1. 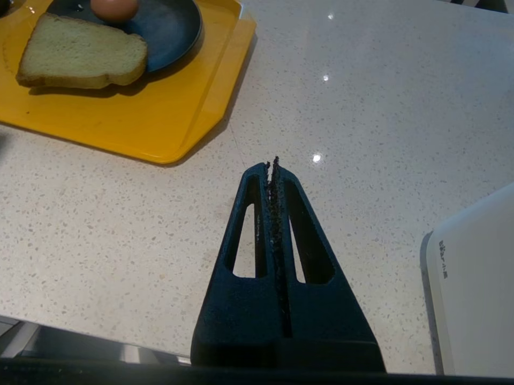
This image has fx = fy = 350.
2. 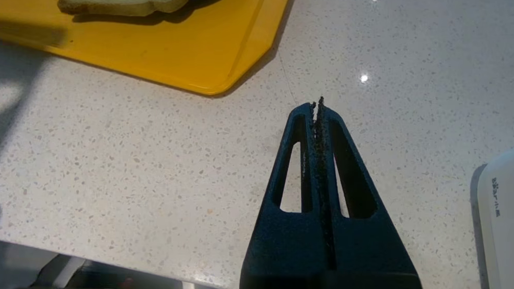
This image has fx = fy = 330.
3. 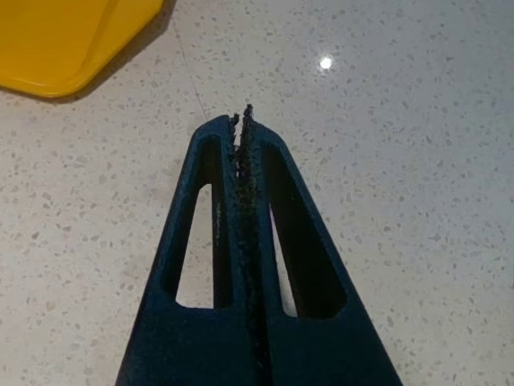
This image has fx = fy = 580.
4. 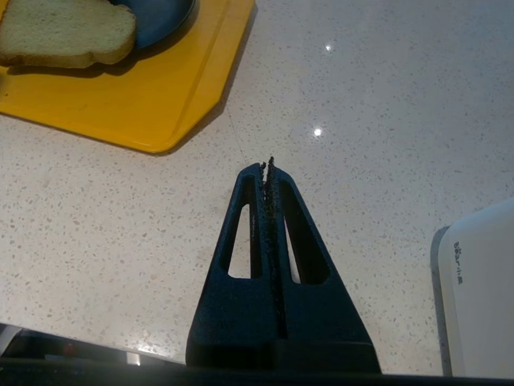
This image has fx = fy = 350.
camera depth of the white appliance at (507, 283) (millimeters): 248
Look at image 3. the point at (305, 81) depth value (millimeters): 347
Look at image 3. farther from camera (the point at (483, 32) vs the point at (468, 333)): point at (483, 32)
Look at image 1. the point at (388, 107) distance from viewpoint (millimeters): 426
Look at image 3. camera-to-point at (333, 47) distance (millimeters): 359
